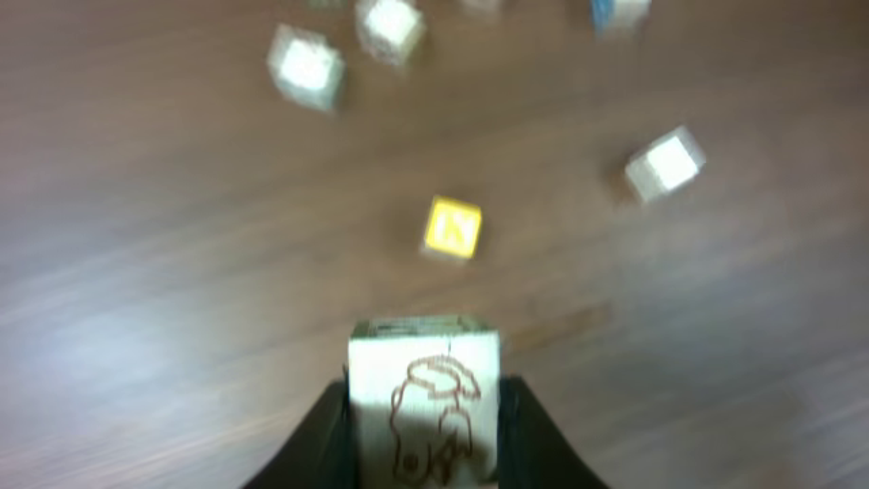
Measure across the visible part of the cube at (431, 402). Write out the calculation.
True span ≈ 2.8 cm
Opposite edges: (350, 402), (497, 402)
Span in pixels = 497 − 350 = 147 px
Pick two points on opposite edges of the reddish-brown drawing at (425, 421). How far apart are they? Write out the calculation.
True span ≈ 1.5 cm
Opposite edges: (390, 421), (470, 421)
Span in pixels = 470 − 390 = 80 px
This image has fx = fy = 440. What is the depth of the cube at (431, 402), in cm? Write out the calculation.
Depth = focal length × true span ÷ span in pixels = 440 × 2.8 ÷ 147 = 8.4 cm
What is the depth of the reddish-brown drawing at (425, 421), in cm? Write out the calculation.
Depth = focal length × true span ÷ span in pixels = 440 × 1.5 ÷ 80 = 8.2 cm
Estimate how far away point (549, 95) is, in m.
0.321
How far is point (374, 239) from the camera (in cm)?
28.6
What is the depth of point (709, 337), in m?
0.304
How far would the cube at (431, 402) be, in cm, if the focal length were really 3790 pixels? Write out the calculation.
Depth = focal length × true span ÷ span in pixels = 3790 × 2.8 ÷ 147 = 72.2 cm
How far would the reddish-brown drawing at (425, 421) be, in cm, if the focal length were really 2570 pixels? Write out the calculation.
Depth = focal length × true span ÷ span in pixels = 2570 × 1.5 ÷ 80 = 48.2 cm
